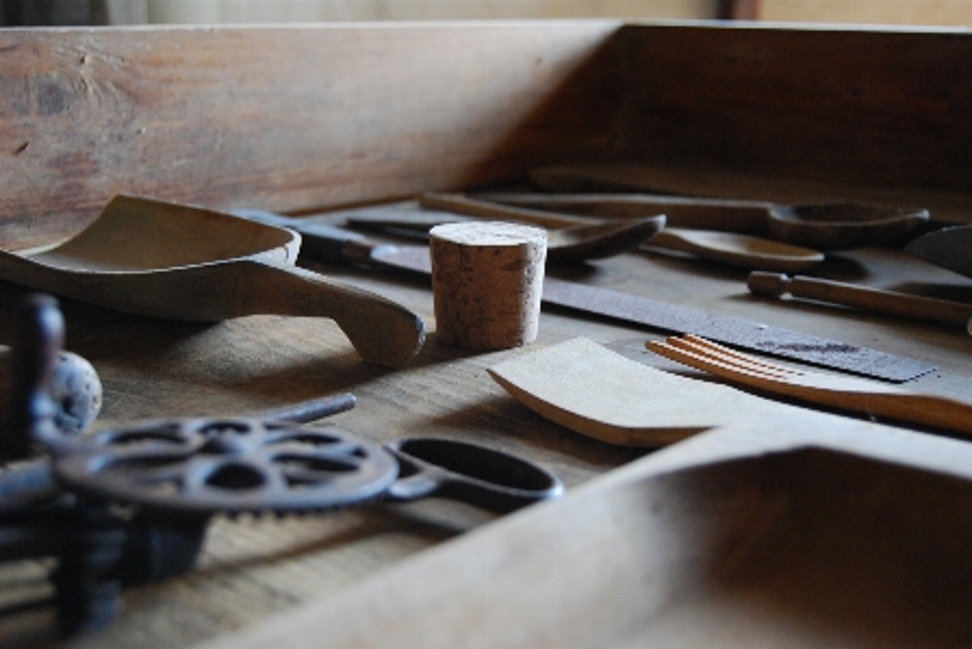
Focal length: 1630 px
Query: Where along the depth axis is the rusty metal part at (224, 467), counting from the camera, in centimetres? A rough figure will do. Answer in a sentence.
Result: Along the camera's viewing axis, the rusty metal part at (224, 467) is 41 centimetres out.
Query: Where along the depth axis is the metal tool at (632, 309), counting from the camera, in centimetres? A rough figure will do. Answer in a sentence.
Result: Along the camera's viewing axis, the metal tool at (632, 309) is 66 centimetres out.
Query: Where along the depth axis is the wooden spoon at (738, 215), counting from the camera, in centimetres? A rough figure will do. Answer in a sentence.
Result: Along the camera's viewing axis, the wooden spoon at (738, 215) is 82 centimetres out.
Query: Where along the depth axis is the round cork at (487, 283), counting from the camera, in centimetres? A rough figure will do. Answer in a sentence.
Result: Along the camera's viewing axis, the round cork at (487, 283) is 60 centimetres out.
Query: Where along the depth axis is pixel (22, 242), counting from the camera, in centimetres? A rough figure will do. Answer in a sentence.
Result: Along the camera's viewing axis, pixel (22, 242) is 71 centimetres out.
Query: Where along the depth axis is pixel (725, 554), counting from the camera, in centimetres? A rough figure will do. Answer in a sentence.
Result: Along the camera's viewing axis, pixel (725, 554) is 46 centimetres out.
